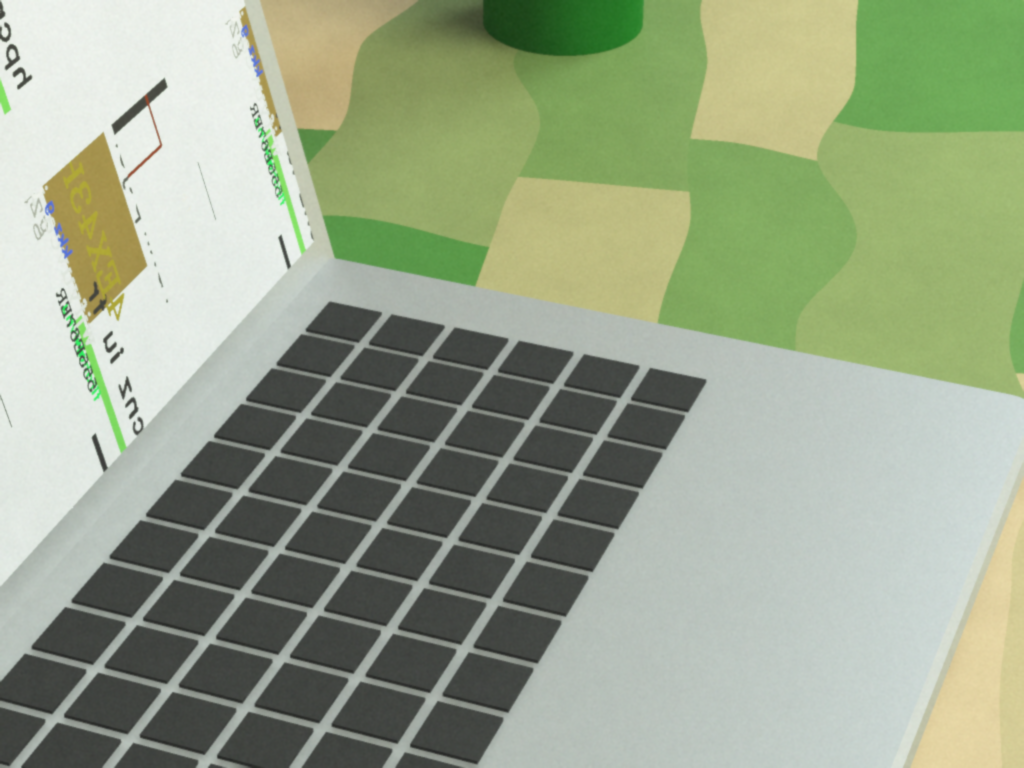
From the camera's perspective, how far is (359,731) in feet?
1.941

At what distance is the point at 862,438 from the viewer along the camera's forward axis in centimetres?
69.4

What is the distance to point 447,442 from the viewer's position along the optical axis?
689 mm

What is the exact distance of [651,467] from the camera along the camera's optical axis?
0.680 metres

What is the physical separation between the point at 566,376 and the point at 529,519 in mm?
69

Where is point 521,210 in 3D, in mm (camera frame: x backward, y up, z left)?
(-821, 54, -3)

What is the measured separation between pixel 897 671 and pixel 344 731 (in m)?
0.128

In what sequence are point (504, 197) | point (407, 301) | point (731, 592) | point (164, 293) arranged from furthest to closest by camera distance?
point (504, 197) → point (407, 301) → point (164, 293) → point (731, 592)

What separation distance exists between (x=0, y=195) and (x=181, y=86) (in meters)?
0.087

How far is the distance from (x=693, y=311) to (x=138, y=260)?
175 mm

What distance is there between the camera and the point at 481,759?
0.585 metres

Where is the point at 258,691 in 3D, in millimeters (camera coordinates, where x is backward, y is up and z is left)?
(-604, -70, 58)

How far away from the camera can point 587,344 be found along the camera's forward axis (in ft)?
2.403

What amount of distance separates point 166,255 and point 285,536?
0.283 ft

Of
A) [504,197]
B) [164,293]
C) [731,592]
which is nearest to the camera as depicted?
[731,592]

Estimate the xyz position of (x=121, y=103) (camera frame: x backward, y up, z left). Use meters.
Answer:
(-0.673, 0.071, 0.099)

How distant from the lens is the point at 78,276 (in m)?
0.654

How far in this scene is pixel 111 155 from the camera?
2.193 ft

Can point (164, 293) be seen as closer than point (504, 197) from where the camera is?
Yes

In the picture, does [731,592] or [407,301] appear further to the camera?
[407,301]

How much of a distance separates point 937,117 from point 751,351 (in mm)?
183

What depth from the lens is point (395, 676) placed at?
1.994ft

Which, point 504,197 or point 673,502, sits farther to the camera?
point 504,197
